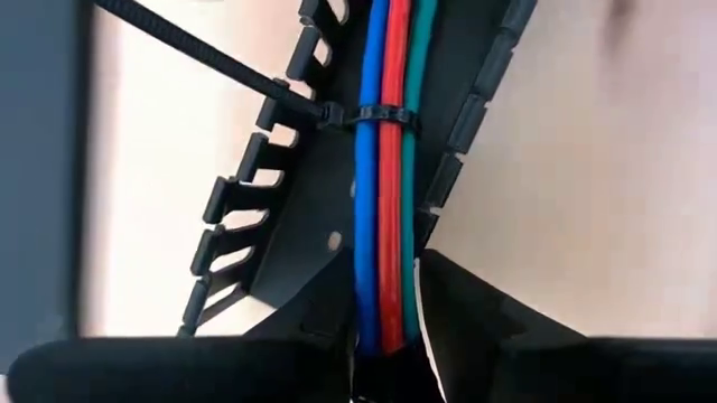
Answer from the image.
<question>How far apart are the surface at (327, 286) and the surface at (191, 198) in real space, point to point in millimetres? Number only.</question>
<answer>94</answer>
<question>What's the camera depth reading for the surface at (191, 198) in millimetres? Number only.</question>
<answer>147</answer>
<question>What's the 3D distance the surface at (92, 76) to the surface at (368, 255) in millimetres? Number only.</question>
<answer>148</answer>
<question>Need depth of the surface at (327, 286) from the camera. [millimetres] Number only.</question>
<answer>78</answer>
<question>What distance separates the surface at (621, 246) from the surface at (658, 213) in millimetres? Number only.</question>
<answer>16</answer>
